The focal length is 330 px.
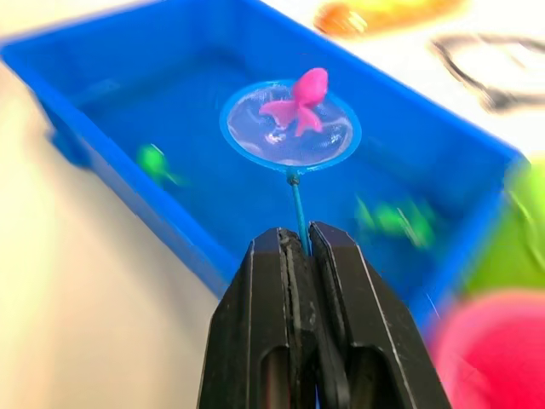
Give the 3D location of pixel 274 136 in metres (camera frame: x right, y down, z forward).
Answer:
(0.001, -0.035, 0.176)

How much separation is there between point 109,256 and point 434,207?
231 mm

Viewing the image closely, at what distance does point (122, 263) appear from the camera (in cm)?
21.9

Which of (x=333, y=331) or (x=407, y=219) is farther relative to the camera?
(x=407, y=219)

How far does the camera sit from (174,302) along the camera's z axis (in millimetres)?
206

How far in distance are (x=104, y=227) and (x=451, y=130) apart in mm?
246

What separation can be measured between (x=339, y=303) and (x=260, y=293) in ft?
0.048

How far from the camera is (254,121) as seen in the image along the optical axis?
0.593 ft

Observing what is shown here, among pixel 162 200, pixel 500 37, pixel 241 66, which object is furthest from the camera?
pixel 500 37

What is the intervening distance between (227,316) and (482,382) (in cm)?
17.0

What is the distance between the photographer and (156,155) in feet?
0.811

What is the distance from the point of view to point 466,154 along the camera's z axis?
221 millimetres

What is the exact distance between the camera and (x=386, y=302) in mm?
61

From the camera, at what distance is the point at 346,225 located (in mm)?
229

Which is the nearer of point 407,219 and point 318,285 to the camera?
point 318,285

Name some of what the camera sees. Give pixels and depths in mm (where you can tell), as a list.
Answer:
- pink fish [304,99]: 187 mm
- tub [103,162]
- net [291,124]

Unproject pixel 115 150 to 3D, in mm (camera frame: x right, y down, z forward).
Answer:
(-84, -29, 179)

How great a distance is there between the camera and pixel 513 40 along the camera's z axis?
455mm
